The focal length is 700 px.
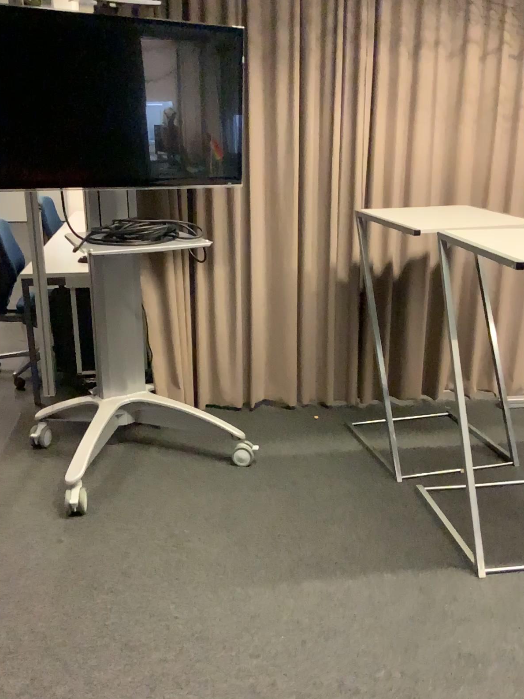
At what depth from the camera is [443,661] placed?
206cm

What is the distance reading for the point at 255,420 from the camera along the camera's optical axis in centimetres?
365

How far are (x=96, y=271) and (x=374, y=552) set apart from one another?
1723 mm

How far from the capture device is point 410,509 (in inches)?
112

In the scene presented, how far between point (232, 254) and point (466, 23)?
5.15ft

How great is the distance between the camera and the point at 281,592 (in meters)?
2.35

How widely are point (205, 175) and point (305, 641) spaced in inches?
75.1

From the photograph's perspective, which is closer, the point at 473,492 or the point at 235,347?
the point at 473,492

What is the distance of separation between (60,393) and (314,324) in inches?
57.2

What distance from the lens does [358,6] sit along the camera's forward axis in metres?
3.21

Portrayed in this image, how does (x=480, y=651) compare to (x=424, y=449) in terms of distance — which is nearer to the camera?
(x=480, y=651)

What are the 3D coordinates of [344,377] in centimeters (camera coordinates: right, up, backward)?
(45, -15, -385)

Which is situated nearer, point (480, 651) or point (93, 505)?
point (480, 651)

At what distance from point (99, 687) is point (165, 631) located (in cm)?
27

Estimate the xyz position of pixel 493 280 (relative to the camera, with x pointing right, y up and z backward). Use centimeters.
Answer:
(122, 36, -371)

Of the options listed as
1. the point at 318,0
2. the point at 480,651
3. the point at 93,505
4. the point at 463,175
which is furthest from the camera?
the point at 463,175

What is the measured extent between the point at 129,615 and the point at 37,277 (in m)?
1.96

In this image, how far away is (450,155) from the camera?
3482mm

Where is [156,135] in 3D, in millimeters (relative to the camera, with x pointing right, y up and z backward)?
(-439, 887, -2893)

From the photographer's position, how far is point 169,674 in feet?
6.56

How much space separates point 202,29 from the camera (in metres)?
2.87

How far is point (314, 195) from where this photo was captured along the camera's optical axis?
11.5ft

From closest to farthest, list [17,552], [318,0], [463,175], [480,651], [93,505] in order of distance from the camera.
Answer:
[480,651]
[17,552]
[93,505]
[318,0]
[463,175]
